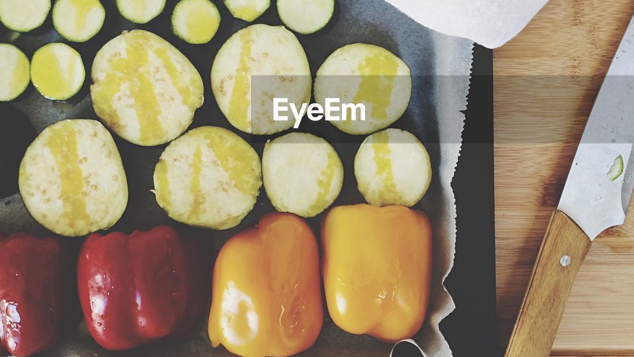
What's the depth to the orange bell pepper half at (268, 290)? about 49.7 cm
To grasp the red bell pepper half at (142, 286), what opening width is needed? about 7.5 cm
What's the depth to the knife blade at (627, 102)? about 51.8 cm
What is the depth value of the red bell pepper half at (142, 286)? about 49.4 cm
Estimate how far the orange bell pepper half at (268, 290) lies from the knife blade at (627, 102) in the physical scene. about 23.7 cm
